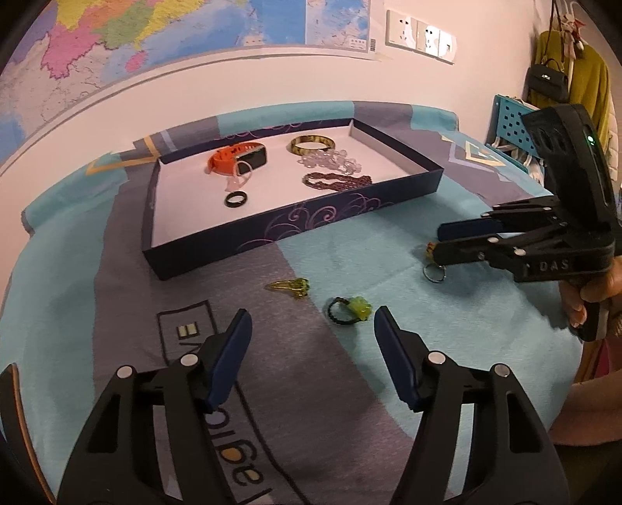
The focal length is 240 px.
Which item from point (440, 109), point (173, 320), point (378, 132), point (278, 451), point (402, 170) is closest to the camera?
point (278, 451)

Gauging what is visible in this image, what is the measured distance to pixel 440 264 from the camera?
0.534 ft

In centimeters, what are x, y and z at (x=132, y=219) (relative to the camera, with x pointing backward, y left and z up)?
(-20.2, 19.3, 3.4)

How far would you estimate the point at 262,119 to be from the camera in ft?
1.127

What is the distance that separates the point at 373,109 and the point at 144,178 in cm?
43.3

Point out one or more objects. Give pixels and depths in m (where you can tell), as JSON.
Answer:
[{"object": "green ring", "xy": [352, 309]}, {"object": "yellow-green clip", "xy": [289, 288], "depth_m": 0.155}]

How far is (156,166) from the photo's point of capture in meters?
0.231

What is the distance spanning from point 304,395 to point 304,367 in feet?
0.054

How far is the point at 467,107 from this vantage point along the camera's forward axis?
536 mm

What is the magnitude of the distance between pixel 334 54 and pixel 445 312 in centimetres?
44.2

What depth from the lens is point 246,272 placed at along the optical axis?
165 millimetres

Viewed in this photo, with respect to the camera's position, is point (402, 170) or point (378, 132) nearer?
point (402, 170)

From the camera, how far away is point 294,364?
0.398ft

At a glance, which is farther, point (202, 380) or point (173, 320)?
point (173, 320)

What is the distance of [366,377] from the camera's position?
0.380 feet

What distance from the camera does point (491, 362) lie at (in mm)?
114

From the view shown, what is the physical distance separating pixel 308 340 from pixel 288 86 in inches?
15.61

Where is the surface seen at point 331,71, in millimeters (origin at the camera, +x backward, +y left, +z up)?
(-348, -34, 329)
